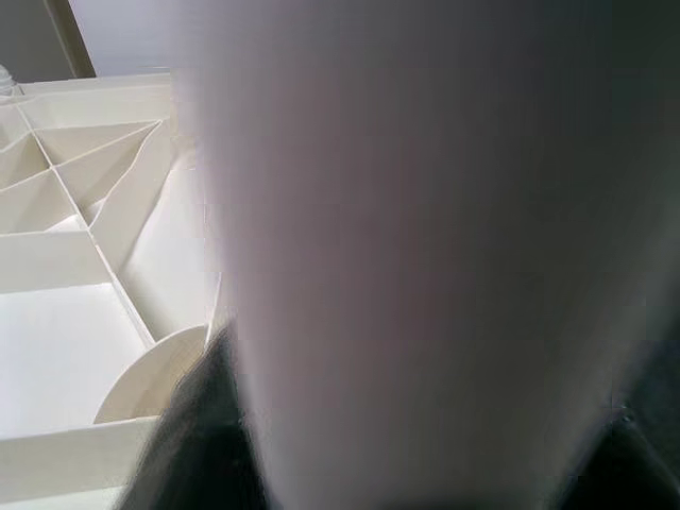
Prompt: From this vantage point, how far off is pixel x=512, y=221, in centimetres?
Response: 4 centimetres.

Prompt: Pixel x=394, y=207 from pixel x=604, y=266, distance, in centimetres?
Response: 2 centimetres.

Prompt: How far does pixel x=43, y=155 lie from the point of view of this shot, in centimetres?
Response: 32 centimetres.

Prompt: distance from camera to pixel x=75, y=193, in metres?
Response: 0.27 metres.

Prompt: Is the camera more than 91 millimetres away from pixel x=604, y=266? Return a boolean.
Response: False

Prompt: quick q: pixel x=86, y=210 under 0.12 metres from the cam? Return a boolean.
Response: False

